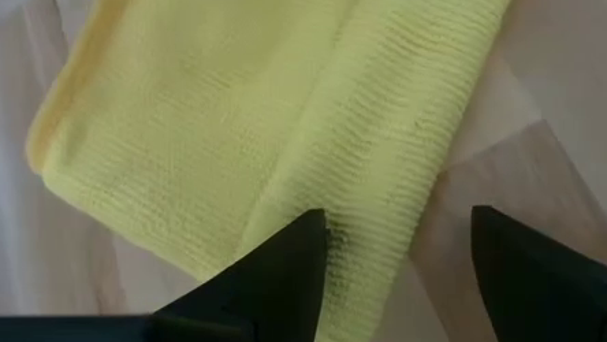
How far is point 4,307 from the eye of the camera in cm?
16.6

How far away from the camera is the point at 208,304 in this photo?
6.4cm

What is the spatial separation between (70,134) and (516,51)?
13.7 centimetres

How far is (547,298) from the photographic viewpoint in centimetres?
6.8

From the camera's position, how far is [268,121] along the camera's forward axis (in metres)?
0.135

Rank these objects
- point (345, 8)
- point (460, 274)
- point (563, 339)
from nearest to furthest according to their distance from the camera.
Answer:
point (563, 339), point (460, 274), point (345, 8)

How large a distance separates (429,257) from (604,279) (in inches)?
1.97

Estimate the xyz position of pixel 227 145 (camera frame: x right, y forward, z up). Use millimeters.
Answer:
(-22, 137, 8)

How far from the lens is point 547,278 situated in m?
0.067

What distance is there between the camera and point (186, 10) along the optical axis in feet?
0.467

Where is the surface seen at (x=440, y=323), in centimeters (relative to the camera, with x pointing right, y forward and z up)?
(3.4, 10.8, -3.8)

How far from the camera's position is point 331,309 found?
4.44 inches

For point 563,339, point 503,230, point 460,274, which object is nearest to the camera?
point 563,339

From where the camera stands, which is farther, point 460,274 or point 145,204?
point 145,204

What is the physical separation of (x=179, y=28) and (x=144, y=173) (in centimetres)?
4.7

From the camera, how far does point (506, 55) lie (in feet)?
0.362

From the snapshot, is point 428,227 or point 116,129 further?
point 116,129

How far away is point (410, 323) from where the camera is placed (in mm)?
111

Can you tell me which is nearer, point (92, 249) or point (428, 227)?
point (428, 227)

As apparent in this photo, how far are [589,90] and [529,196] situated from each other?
3.0cm

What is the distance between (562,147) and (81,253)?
0.149 metres

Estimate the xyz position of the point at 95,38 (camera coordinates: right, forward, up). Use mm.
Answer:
(-67, 149, 43)

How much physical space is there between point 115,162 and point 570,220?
128 millimetres
